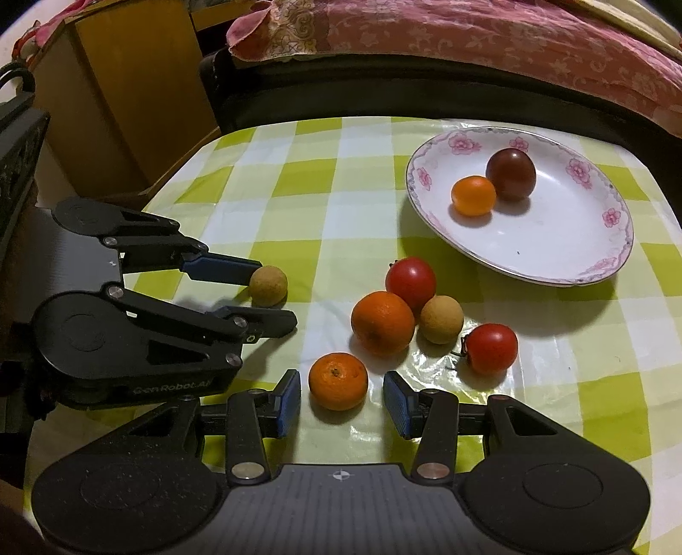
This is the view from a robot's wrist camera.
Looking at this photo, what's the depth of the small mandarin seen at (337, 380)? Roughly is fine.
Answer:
6 in or so.
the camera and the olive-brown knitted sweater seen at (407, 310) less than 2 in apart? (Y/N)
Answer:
I can't spot any olive-brown knitted sweater.
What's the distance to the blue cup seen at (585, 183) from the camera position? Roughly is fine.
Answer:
I don't see the blue cup anywhere in the frame.
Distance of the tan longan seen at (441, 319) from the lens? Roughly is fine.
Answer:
Roughly 7 in.
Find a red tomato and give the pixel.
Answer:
(410, 281)
